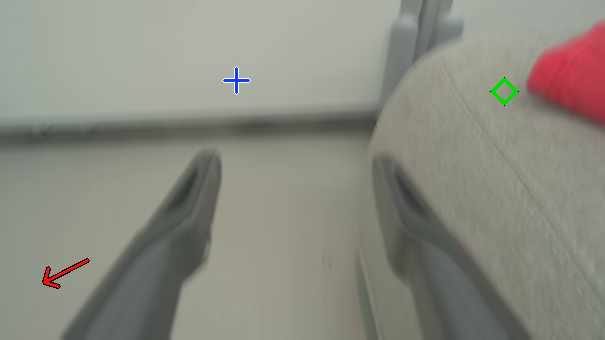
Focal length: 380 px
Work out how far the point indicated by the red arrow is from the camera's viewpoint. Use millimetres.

511mm.

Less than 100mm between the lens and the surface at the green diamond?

No.

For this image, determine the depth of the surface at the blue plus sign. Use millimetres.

602mm.

